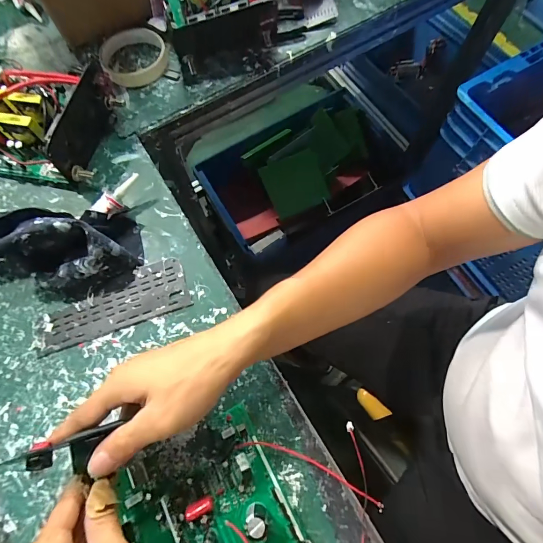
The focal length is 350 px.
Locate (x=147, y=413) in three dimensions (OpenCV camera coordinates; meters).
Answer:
(-0.081, 0.092, 0.229)

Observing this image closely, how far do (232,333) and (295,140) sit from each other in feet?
2.757

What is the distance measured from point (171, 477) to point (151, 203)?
275 millimetres

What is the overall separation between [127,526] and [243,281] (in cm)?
83.8

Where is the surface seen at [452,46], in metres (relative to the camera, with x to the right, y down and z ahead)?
(0.605, -0.753, 1.168)

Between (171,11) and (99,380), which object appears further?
(171,11)

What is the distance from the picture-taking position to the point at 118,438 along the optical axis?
9.24 inches

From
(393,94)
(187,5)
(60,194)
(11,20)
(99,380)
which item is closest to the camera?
(99,380)

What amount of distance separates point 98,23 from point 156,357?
1.519 feet

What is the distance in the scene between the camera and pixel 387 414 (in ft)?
1.828

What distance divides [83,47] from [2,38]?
0.126 m

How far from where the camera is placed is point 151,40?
1.521 ft

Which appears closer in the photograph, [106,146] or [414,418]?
[106,146]

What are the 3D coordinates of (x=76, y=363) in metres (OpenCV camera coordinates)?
(-0.189, 0.088, 0.337)

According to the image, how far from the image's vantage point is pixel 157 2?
1.496ft

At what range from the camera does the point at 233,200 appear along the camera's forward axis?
0.981m

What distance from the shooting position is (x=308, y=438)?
12.58 inches

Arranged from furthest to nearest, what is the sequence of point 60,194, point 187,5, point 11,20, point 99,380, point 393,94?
point 393,94 → point 11,20 → point 187,5 → point 60,194 → point 99,380

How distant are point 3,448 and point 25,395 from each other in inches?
1.77

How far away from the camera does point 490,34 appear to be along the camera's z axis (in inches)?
29.42

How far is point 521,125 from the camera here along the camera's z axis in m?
0.753

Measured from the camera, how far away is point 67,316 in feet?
1.145

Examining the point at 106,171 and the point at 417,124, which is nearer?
the point at 106,171
